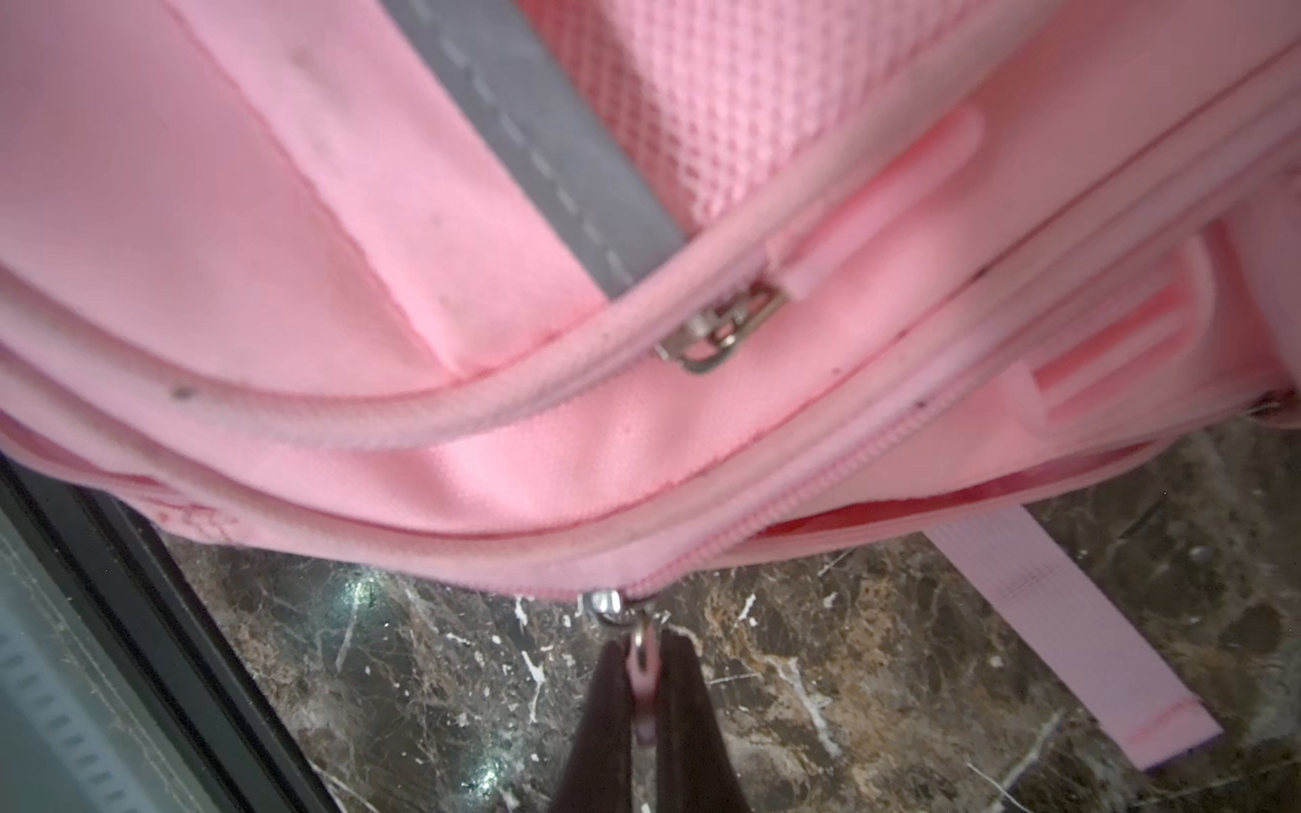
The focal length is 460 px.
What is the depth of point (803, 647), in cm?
16.1
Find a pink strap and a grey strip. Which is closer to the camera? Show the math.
Pink strap: at (1000, 549), depth ≈ 14.3 cm
Grey strip: at (476, 40), depth ≈ 4.5 cm
Compare the depths: 4.5 < 14.3
Answer: grey strip
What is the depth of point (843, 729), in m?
0.166
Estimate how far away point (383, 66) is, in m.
0.047
